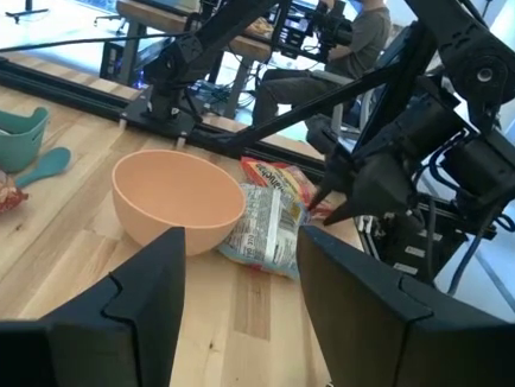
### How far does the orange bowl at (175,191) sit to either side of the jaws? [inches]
2.3 inches to the left

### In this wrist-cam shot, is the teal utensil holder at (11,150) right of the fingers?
no

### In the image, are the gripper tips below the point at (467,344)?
no

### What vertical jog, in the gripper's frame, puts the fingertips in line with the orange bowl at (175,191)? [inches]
5.0 inches down

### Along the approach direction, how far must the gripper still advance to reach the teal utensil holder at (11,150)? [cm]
approx. 34.6 centimetres

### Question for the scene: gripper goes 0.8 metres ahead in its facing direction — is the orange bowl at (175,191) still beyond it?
no

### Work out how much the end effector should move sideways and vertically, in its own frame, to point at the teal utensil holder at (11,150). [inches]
10.0 inches to the left / 2.8 inches down

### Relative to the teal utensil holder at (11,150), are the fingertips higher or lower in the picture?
lower

